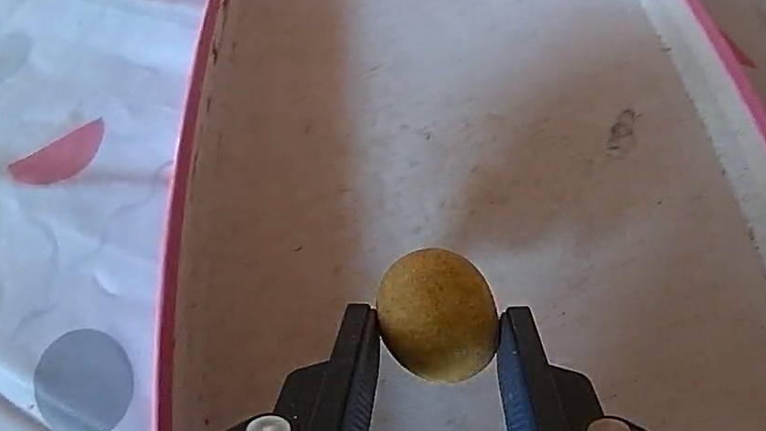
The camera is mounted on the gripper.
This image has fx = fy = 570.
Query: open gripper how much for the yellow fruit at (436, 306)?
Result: 2.4 cm
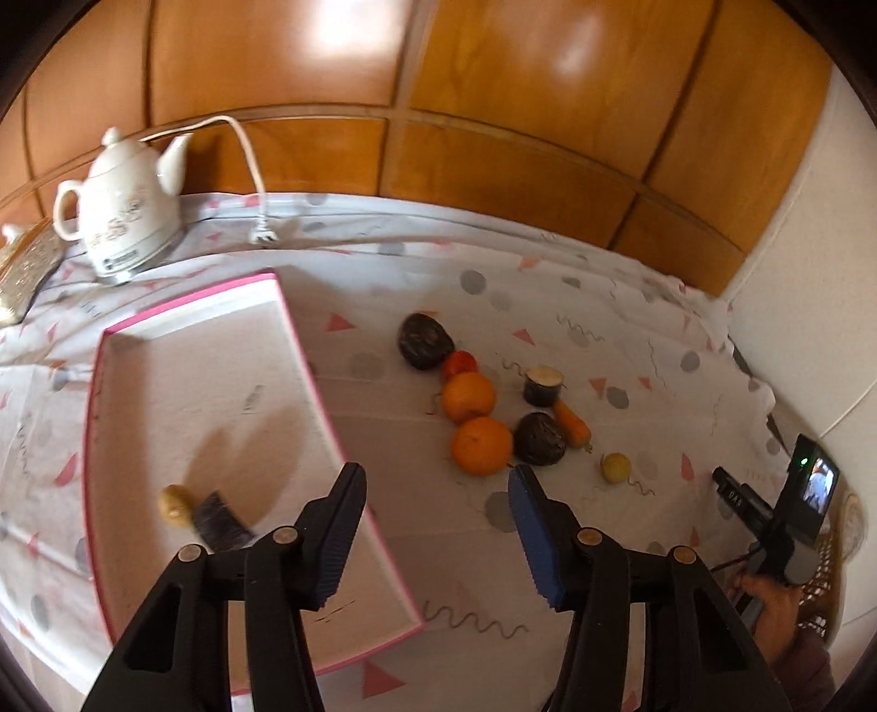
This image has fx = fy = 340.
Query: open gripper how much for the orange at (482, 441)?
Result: 4.1 cm
